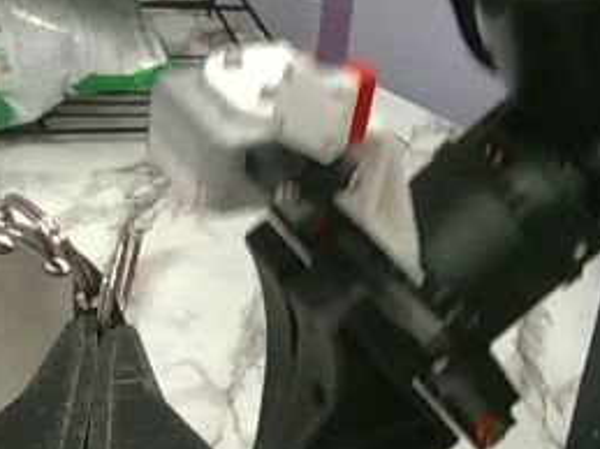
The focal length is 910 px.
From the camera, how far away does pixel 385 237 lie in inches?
9.94

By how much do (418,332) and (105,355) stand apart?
14.2cm

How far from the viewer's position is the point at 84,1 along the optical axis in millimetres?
629

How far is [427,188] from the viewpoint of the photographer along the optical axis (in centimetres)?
29.1

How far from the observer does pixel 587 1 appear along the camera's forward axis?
0.222 metres

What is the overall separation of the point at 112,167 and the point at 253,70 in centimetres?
45.4

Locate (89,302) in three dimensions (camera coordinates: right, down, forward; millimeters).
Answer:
(-35, 13, 147)

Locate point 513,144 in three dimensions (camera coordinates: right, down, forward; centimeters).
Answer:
(6.3, -2.4, 28.8)

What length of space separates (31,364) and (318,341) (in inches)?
4.88

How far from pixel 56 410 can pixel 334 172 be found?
135 millimetres

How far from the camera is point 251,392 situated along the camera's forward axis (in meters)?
0.561

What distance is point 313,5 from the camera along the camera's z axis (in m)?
0.916

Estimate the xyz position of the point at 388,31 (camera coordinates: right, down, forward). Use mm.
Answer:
(82, -188, 911)

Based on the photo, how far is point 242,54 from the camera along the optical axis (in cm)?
24.3

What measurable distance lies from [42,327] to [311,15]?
80.4 cm

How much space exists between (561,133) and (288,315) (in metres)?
0.095

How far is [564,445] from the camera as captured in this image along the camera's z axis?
62.3 cm

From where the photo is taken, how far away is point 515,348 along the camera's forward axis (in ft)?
2.223
